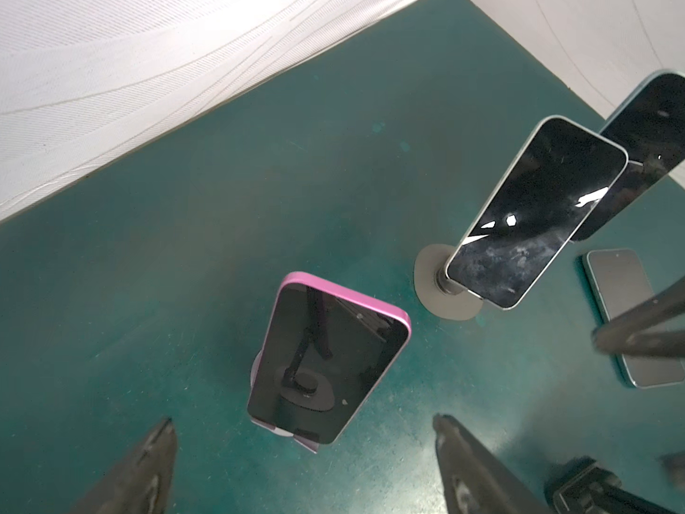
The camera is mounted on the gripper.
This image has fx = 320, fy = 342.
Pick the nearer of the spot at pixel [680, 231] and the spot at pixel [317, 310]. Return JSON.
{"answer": "spot at pixel [317, 310]"}
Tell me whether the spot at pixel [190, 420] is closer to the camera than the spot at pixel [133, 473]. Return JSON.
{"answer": false}
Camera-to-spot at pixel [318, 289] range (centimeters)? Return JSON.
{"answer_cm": 15.3}
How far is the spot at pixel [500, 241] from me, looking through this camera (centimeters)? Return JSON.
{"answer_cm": 28.5}
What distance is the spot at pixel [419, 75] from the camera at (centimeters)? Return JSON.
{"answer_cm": 47.2}
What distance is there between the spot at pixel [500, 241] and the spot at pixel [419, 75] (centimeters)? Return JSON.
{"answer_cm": 29.8}
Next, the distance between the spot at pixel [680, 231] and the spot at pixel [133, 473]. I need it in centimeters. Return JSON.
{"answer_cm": 64.6}
